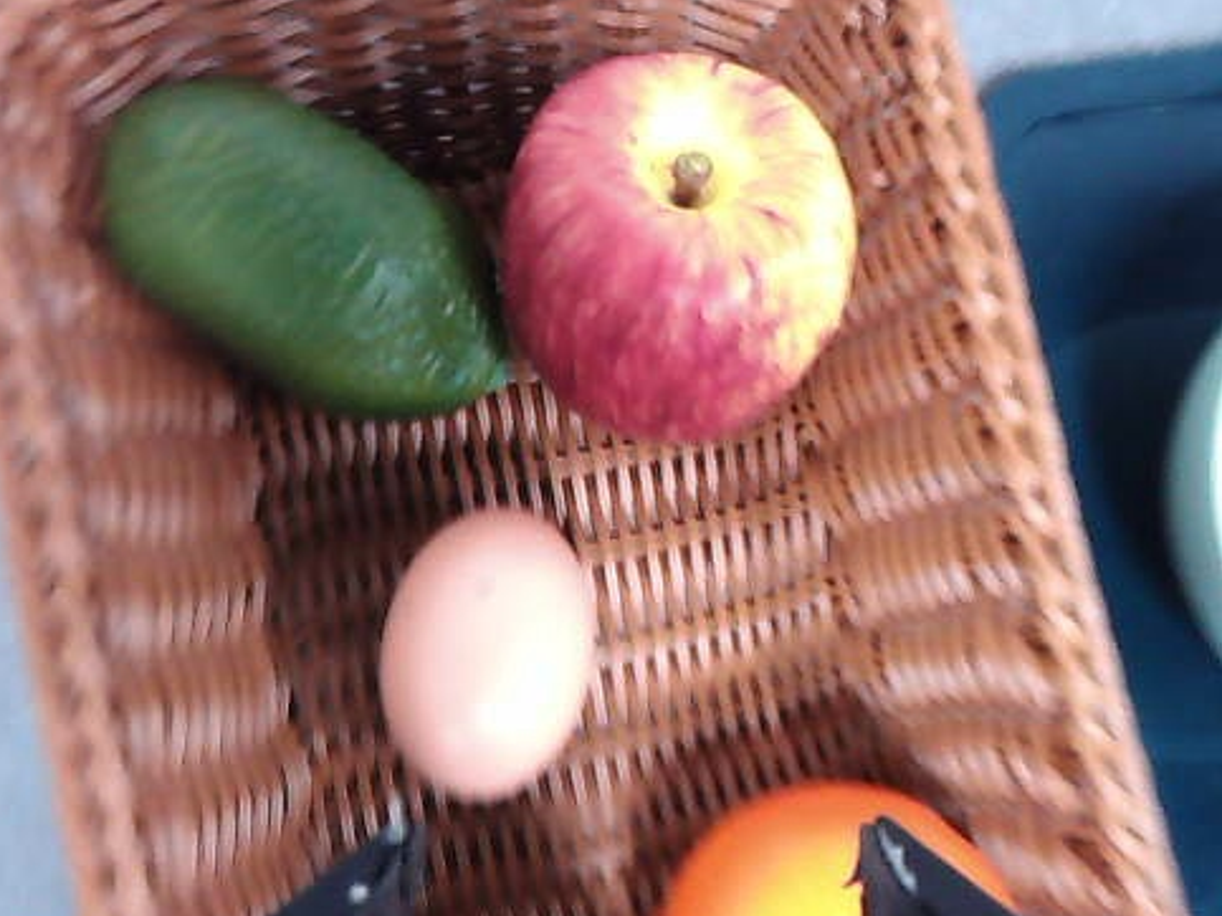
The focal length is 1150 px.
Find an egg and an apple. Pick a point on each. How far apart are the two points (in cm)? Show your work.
Egg: at (492, 618), depth: about 22.6 cm
Apple: at (681, 234), depth: about 20.4 cm
Gap across the image: about 7.8 cm
Depth gap = 22.6 - 20.4 = 2.2 cm
Straight-line distance = sqrt(gap across the image^2 + depth gap^2) = sqrt(7.8^2 + 2.2^2) = 8.1 cm
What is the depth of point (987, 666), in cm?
24.4
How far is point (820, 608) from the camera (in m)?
0.277
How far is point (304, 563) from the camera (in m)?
0.260
